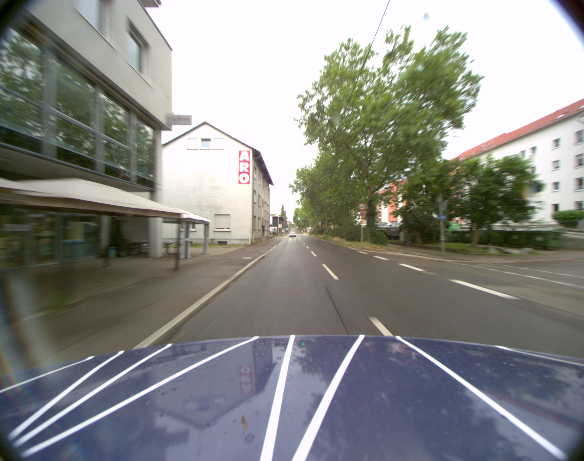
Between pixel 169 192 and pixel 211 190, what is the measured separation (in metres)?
5.16

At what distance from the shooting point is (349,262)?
1056 cm

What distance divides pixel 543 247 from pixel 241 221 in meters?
23.8

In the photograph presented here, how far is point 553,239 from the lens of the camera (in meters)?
13.2

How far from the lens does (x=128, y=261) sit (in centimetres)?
972

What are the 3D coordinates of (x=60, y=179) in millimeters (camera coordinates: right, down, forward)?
(-8214, -1870, 7239)

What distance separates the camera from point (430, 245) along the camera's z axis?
1928cm

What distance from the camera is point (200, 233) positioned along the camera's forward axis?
22.0 m

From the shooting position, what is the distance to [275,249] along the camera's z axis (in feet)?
62.2

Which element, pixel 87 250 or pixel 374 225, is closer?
pixel 87 250

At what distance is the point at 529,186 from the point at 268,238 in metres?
29.4

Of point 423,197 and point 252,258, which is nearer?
point 252,258

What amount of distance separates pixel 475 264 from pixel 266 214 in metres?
26.5

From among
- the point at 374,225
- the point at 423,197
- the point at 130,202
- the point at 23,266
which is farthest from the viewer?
the point at 423,197

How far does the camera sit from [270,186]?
37338 millimetres

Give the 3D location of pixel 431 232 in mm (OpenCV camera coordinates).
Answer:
(13391, -62, 19891)

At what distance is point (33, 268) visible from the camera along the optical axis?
7.44 m

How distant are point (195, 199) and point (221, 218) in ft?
11.0

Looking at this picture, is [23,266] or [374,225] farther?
[374,225]

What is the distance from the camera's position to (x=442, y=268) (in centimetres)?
898

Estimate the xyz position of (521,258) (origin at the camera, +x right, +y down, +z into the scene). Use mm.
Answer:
(13488, 1494, 12125)

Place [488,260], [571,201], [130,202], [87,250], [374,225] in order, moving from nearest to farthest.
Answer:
[130,202], [87,250], [488,260], [374,225], [571,201]

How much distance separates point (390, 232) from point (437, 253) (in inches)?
499
